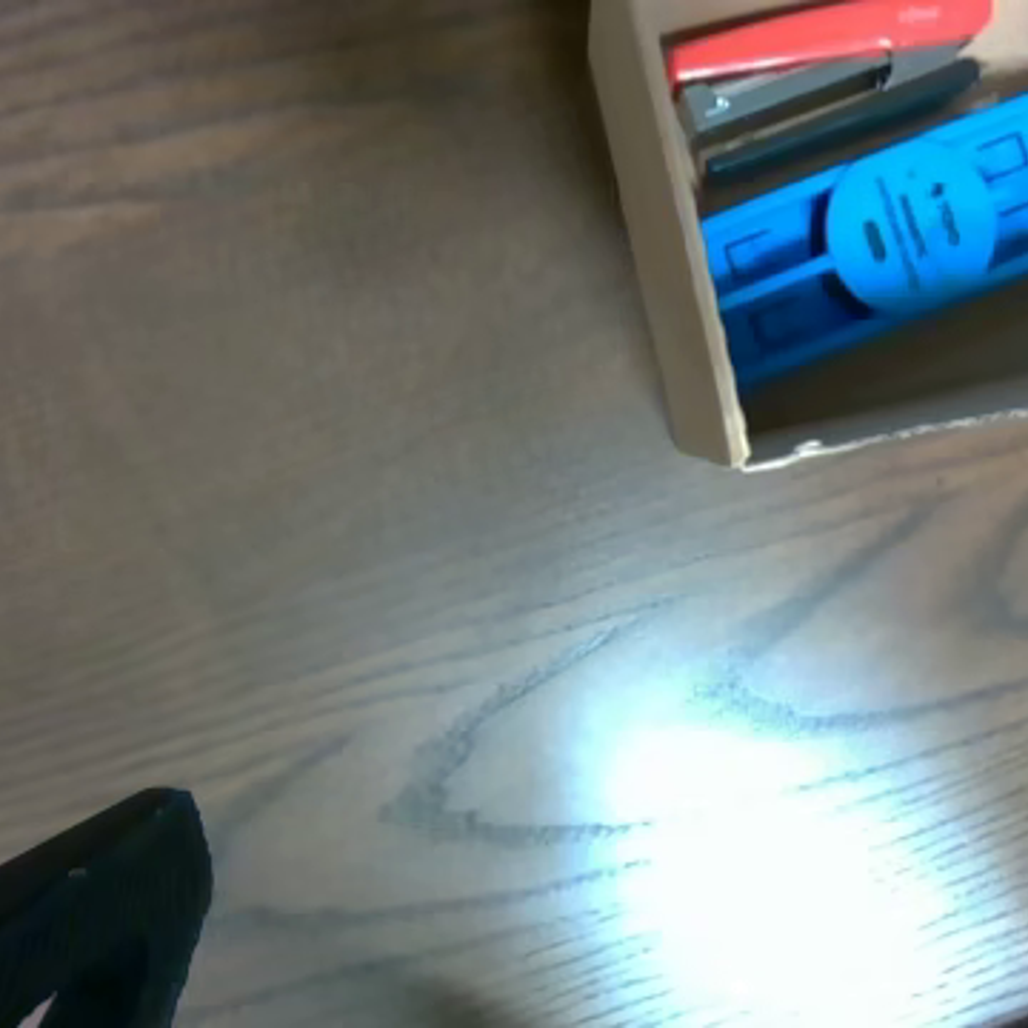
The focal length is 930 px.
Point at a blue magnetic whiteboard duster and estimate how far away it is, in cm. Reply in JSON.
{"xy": [918, 227], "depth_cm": 28.2}
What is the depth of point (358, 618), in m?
0.311
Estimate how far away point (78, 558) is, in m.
0.302
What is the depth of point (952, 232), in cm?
28.3
